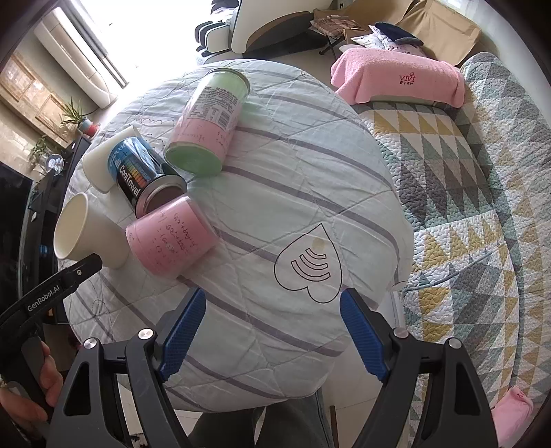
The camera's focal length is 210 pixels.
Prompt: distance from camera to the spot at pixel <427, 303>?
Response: The range from the camera to the spot at pixel <427, 303> is 46.4 centimeters.

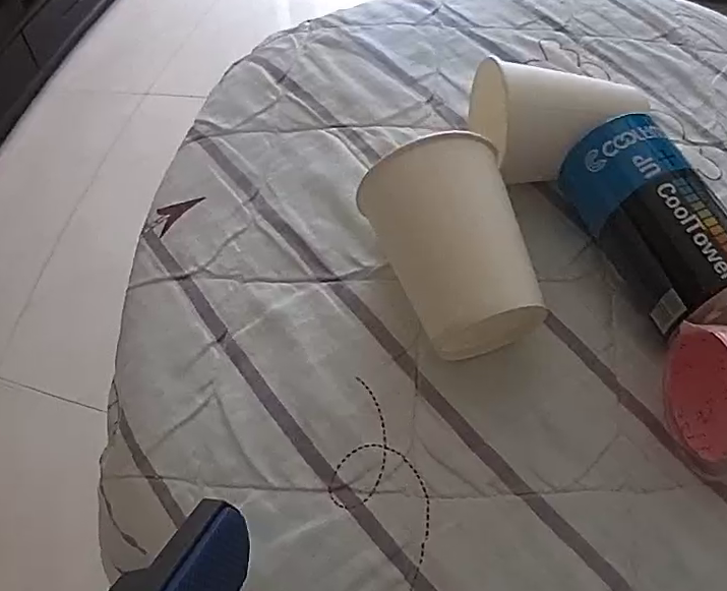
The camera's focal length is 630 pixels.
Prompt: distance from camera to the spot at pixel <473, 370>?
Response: The range from the camera to the spot at pixel <473, 370> is 29.1 centimeters.

